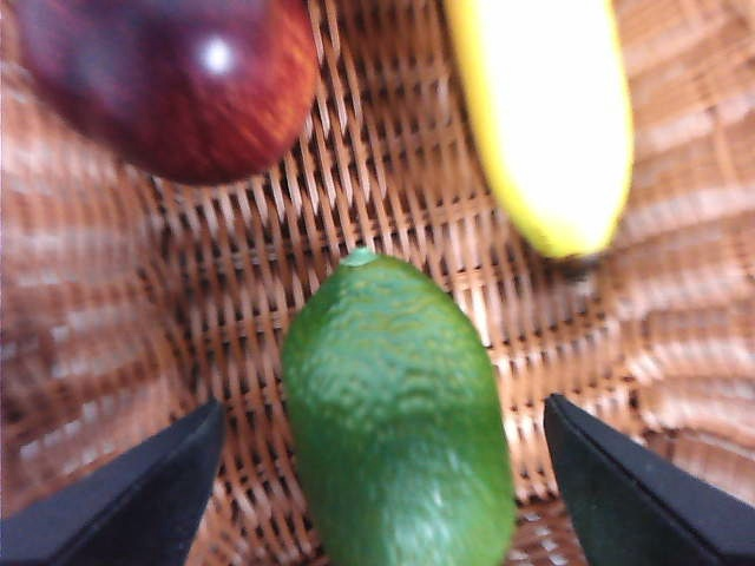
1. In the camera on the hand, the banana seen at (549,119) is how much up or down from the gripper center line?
The banana seen at (549,119) is 6.2 centimeters up.
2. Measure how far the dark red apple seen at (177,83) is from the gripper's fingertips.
Roughly 8.5 centimeters.
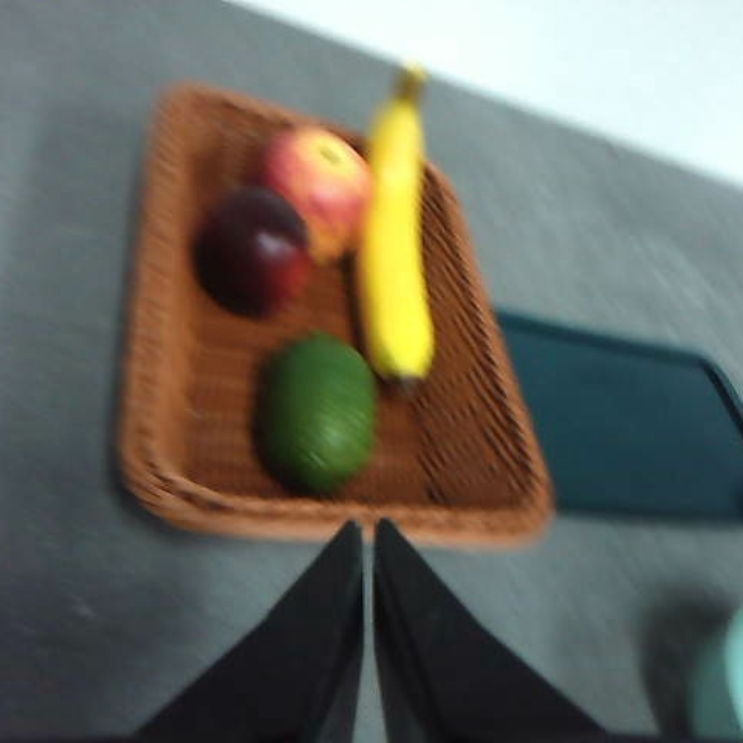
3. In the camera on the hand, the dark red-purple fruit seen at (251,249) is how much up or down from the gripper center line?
The dark red-purple fruit seen at (251,249) is 0.5 centimeters up.
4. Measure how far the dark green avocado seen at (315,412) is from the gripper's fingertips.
Roughly 19.1 centimeters.
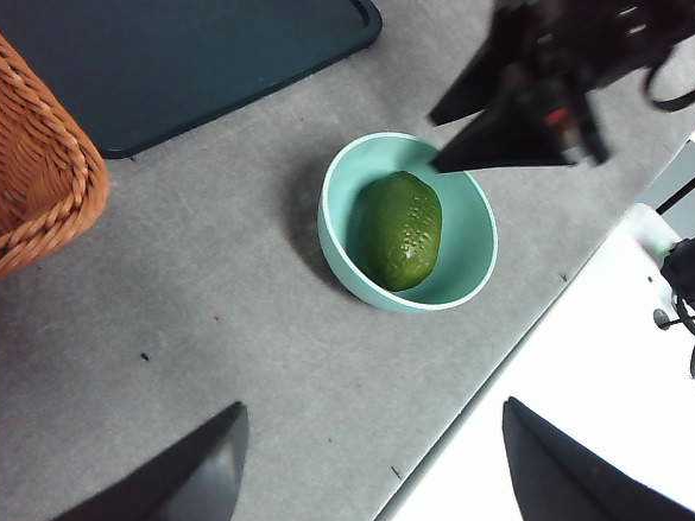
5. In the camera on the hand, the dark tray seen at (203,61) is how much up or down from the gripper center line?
The dark tray seen at (203,61) is 8.5 centimeters up.
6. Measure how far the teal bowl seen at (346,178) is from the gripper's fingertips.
Roughly 25.7 centimeters.
